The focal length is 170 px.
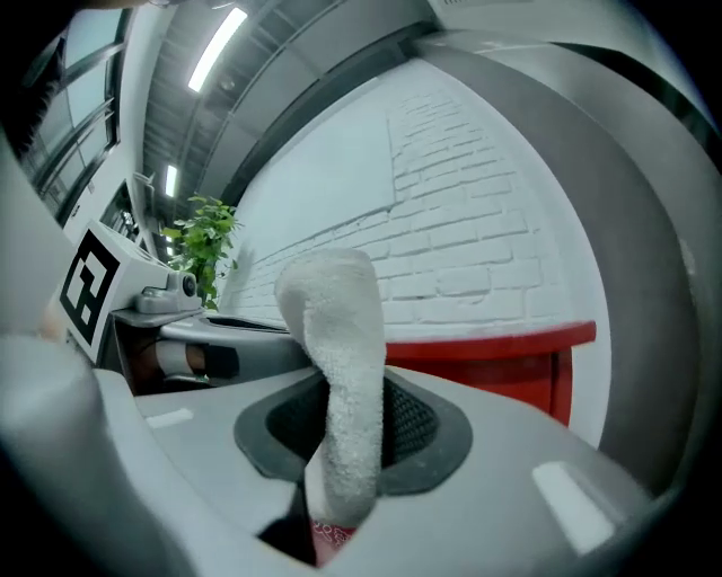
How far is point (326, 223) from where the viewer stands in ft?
2.31

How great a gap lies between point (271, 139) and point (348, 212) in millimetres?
2562

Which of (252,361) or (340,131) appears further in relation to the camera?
(340,131)

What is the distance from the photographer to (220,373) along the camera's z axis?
69mm

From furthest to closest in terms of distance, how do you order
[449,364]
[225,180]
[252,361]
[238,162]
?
[225,180] → [238,162] → [449,364] → [252,361]

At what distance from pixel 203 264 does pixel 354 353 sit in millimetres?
1510

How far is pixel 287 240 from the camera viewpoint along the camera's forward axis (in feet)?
2.88

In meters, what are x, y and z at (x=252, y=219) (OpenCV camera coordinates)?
(-1.092, -0.648, 1.517)

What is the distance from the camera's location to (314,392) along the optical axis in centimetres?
6.9

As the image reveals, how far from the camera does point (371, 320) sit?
3.48 inches

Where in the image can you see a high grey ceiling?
(293, 40)

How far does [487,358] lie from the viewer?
0.11 meters

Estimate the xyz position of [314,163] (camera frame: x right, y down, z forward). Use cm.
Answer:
(-31.0, -81.8, 101.7)

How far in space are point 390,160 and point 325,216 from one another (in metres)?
0.36

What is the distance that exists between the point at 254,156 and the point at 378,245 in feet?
10.03

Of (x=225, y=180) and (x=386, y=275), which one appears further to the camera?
(x=225, y=180)

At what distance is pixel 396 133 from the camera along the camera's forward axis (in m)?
0.63

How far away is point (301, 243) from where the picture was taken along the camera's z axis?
0.78m
